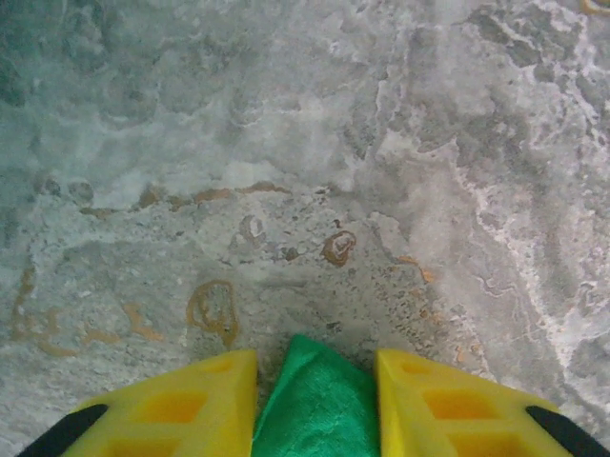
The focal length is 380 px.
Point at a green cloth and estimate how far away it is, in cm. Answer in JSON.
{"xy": [318, 413], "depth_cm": 8.2}
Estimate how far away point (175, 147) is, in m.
0.085
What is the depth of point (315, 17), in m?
0.081
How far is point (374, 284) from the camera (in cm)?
9.0
